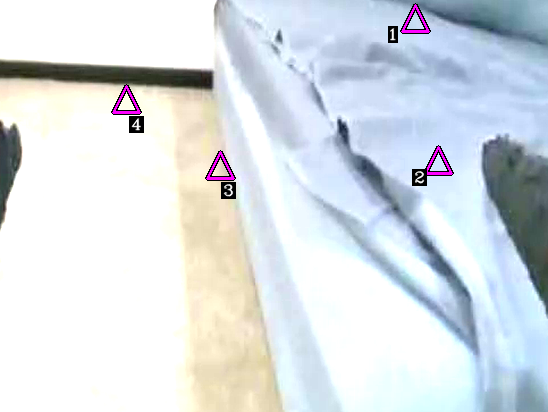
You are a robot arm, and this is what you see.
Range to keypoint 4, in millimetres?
1629
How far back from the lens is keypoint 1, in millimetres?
1164
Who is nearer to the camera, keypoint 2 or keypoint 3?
keypoint 2
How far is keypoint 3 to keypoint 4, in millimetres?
448
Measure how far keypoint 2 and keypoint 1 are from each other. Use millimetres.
718
